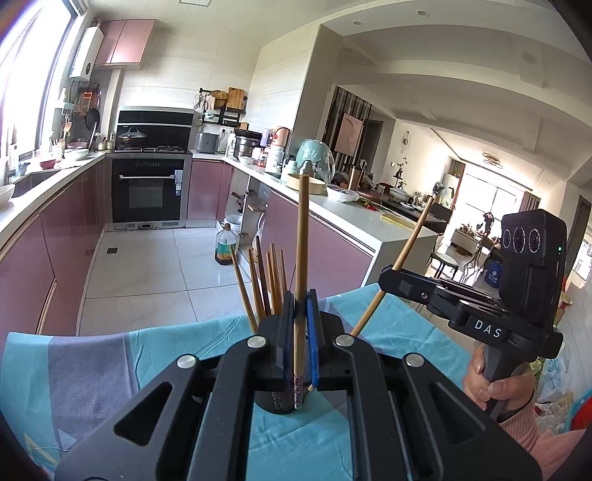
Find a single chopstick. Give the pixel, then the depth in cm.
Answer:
(300, 259), 12.2 cm

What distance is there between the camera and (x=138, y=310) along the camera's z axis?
109.3 centimetres

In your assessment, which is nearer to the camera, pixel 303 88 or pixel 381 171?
pixel 303 88

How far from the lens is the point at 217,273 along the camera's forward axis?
1675 mm

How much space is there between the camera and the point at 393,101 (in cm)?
327.0

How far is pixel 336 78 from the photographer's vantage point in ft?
8.847

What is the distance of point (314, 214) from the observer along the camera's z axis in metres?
1.043

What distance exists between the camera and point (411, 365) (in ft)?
0.202

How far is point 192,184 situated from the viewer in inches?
79.80

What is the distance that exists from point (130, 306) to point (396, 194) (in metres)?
2.562

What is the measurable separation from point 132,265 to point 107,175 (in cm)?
89.6

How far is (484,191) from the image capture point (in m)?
4.142

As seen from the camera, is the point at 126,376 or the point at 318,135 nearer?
the point at 126,376

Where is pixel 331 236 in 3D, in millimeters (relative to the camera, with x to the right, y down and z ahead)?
(139, -7, 957)

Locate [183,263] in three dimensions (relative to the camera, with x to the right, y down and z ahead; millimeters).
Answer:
(-926, 204, 1662)

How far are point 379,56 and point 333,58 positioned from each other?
802 mm

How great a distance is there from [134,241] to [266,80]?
2.083 m

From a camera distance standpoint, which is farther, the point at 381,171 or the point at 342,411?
the point at 381,171

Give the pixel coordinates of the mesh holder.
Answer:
(275, 401)
